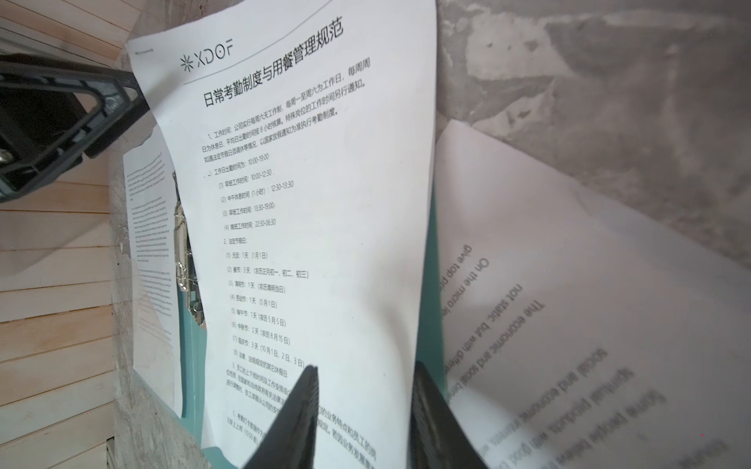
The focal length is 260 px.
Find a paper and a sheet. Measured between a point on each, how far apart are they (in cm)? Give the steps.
Paper: at (598, 323), depth ≈ 7.4 cm
Sheet: at (147, 163), depth ≈ 34.2 cm
Offset in the image plane ≈ 35.9 cm
Depth offset = 34.2 - 7.4 = 26.8 cm
Total distance = √(offset in the image plane² + depth offset²) = √(35.9² + 26.8²) = 44.8 cm
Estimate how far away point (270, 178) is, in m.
0.153
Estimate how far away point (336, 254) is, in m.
0.124
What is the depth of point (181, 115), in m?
0.215
